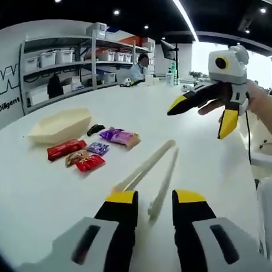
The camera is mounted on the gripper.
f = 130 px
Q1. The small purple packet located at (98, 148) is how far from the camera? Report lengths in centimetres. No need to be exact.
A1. Maybe 22 centimetres.

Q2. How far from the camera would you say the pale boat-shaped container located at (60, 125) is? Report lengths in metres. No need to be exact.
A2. The camera is 0.35 metres from the pale boat-shaped container located at (60, 125).

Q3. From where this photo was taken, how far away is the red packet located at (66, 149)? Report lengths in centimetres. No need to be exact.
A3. The depth is 21 centimetres.

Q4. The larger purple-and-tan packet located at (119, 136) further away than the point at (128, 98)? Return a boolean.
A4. false

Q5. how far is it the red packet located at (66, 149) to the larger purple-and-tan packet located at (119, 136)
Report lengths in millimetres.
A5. It comes to 109 millimetres.

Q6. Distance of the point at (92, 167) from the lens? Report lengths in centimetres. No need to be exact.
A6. 18 centimetres from the camera.

